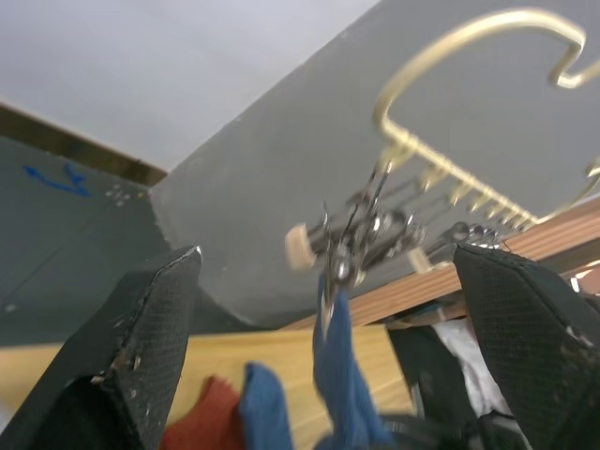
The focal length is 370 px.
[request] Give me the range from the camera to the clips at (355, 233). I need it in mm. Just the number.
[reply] 148
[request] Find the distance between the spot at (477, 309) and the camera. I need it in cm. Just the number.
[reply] 9.1
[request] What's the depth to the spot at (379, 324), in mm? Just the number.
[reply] 687
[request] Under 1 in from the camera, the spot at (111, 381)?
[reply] no
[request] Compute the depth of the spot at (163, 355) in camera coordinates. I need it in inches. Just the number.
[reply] 2.9
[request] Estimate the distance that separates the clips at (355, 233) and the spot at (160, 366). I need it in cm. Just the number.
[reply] 9.4
